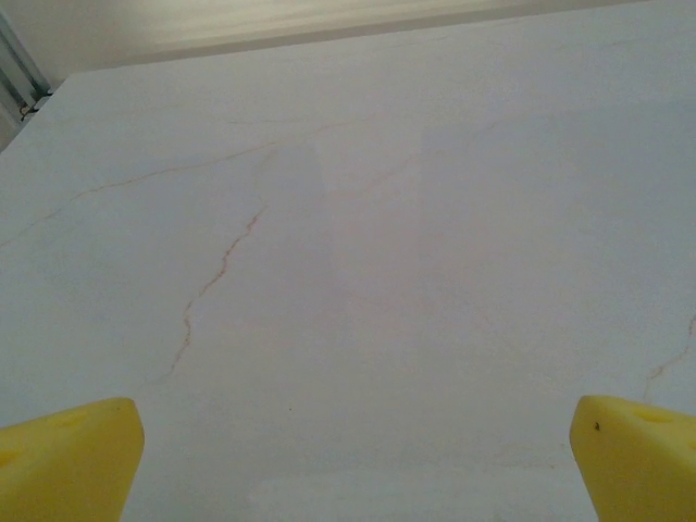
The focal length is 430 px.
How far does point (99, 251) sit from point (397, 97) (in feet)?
0.706

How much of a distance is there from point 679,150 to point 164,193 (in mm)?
295

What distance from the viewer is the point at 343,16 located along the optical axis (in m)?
0.392

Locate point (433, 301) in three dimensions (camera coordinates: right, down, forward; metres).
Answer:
(0.037, 0.019, 0.185)

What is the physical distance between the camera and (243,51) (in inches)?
15.26

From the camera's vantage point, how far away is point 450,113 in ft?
0.921

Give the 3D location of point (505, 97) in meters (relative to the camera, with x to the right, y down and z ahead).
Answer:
(0.105, -0.109, 0.287)

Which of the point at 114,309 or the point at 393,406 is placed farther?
the point at 114,309

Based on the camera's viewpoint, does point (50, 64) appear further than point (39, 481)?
Yes

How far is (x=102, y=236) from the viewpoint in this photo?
240 millimetres

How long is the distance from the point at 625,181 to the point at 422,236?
0.369 feet

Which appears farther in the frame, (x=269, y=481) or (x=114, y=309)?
(x=114, y=309)

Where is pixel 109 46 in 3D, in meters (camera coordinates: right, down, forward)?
(-0.231, -0.205, 0.408)

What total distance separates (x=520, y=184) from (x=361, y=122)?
0.114 metres

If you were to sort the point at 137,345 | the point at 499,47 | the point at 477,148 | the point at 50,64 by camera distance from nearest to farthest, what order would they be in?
the point at 137,345 → the point at 477,148 → the point at 499,47 → the point at 50,64

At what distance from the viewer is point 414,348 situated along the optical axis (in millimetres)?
172

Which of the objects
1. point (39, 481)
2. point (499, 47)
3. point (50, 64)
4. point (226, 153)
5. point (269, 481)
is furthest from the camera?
point (50, 64)

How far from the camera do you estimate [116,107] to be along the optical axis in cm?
34.4

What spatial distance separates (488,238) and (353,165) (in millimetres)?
93

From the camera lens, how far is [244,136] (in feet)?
0.957

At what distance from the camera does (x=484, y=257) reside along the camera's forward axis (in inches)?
7.82

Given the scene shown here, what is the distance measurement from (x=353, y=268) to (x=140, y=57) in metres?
0.360

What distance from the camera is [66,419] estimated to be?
83 millimetres
